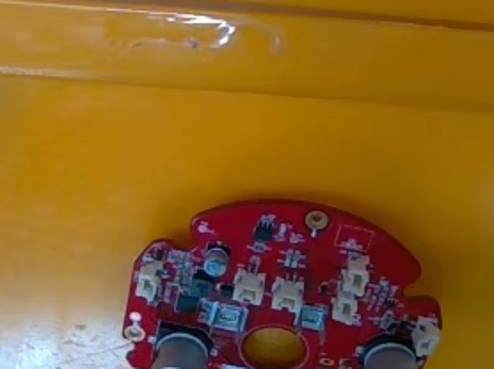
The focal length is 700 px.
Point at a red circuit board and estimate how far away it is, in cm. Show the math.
Position in the image: (162, 282)
Edges: (127, 315), (439, 315)
Apparent span = 439 - 127 = 312 px
True span ≈ 9.2 cm
Distance from the camera = focal length × true span / apparent span = 700 × 9.2 / 312 = 20.6 cm
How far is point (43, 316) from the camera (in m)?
0.22
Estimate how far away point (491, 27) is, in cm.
12.4
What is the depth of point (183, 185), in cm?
20.1
